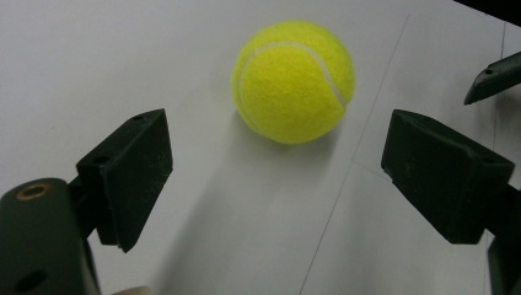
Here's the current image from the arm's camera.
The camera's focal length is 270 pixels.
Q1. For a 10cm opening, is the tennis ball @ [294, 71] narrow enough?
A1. Yes.

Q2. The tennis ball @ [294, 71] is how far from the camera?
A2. It's about 12.1cm away.

